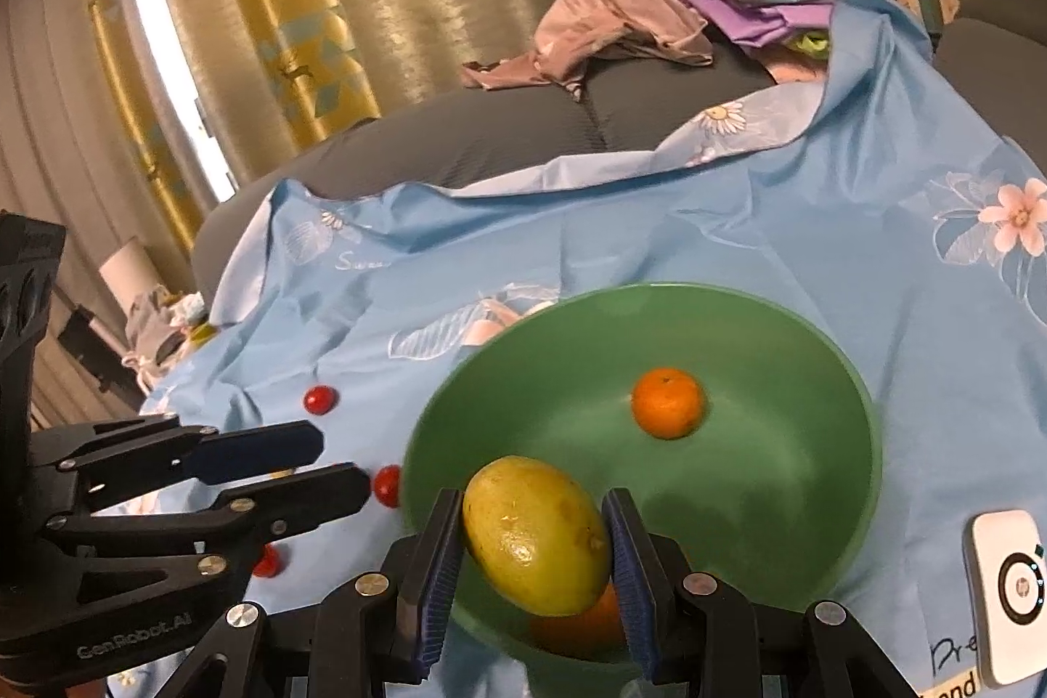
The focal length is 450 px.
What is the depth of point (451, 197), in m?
0.56
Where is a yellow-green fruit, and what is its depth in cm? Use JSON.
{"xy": [539, 540], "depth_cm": 9.5}
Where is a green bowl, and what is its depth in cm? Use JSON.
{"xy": [764, 497], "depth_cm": 20.4}
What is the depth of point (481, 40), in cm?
79.2
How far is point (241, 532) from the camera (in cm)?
9.3
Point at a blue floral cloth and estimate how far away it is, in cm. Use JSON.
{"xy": [865, 203], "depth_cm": 40.0}
